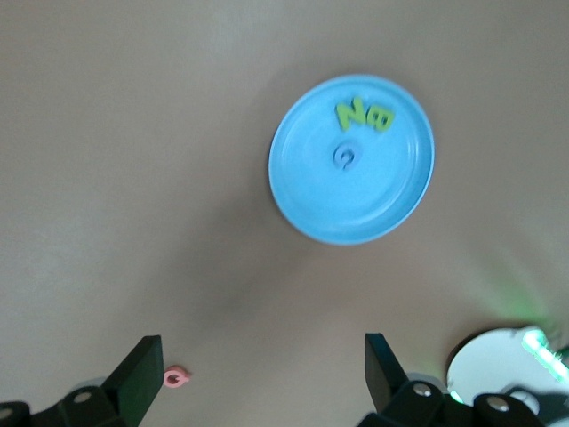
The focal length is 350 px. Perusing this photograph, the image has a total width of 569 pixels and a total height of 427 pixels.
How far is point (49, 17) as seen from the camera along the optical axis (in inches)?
13.45

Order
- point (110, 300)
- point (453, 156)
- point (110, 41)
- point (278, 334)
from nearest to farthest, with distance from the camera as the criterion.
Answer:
point (110, 41), point (453, 156), point (110, 300), point (278, 334)

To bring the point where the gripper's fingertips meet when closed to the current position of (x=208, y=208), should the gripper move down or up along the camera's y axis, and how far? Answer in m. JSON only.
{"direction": "up", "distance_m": 0.068}

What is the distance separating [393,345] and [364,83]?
38.9cm

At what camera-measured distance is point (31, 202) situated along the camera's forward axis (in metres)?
0.405

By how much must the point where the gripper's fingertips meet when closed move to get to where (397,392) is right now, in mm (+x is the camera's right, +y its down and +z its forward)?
(45, -5, -58)

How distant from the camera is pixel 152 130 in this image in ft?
1.275

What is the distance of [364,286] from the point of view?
48.8 centimetres

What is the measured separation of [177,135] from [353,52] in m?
0.218

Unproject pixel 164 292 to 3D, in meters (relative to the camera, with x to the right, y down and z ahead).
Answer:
(-0.166, 0.104, 0.463)

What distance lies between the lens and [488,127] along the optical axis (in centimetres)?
42.2

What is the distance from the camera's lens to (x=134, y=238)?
0.433 m

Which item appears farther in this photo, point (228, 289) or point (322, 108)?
point (228, 289)

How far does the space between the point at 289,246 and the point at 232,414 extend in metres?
0.310

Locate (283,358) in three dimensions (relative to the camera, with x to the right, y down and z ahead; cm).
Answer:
(-0.5, 21.9, 52.1)

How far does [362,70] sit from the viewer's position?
38.6cm

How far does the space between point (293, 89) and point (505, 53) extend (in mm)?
248

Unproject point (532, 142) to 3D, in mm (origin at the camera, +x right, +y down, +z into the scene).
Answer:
(313, -92, 434)

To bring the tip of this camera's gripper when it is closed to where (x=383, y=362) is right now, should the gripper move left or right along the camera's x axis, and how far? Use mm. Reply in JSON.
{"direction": "right", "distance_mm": 45}

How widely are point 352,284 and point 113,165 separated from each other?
0.344m

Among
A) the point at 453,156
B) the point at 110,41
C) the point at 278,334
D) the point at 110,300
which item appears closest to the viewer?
the point at 110,41

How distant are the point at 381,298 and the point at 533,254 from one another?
23.0cm

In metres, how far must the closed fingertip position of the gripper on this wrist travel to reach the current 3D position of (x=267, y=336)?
0.362

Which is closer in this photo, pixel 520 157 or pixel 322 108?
pixel 322 108

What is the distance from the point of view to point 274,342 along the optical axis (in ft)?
1.670

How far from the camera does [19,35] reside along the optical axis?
1.130 ft

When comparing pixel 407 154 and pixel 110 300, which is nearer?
pixel 407 154
